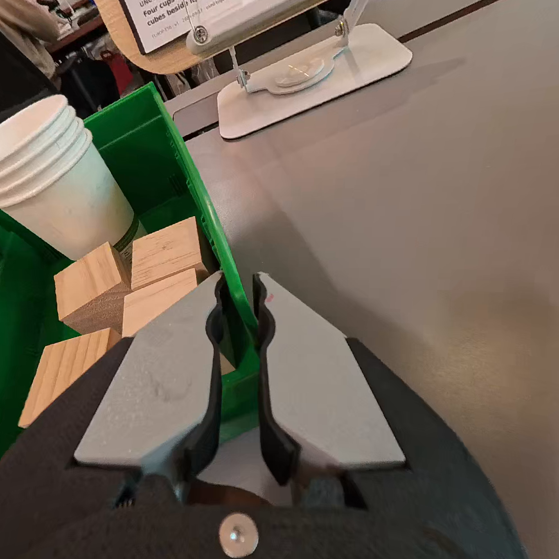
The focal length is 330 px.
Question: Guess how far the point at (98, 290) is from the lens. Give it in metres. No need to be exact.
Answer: 0.21 metres.

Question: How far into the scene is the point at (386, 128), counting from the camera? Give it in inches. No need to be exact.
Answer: 13 inches.

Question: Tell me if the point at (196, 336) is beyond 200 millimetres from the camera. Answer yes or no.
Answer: No.

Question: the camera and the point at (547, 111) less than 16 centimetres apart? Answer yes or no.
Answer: No.

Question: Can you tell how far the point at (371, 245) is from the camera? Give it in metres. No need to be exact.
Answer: 0.25 metres.

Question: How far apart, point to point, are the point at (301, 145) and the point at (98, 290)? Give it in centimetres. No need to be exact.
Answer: 25 centimetres.

